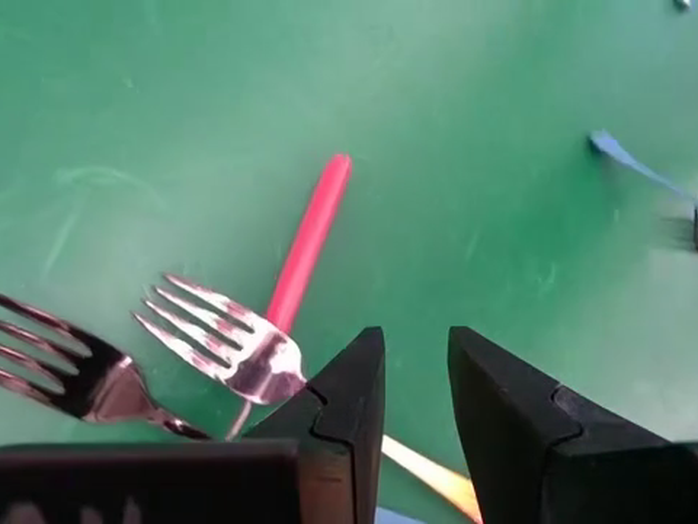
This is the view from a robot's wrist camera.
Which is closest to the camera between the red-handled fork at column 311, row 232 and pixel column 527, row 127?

red-handled fork at column 311, row 232

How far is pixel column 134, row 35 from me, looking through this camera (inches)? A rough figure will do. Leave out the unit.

8

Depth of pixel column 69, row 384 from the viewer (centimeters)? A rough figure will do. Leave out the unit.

16

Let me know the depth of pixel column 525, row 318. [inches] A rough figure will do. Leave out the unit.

9

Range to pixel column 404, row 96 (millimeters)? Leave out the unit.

235

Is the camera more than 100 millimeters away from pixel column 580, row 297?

yes

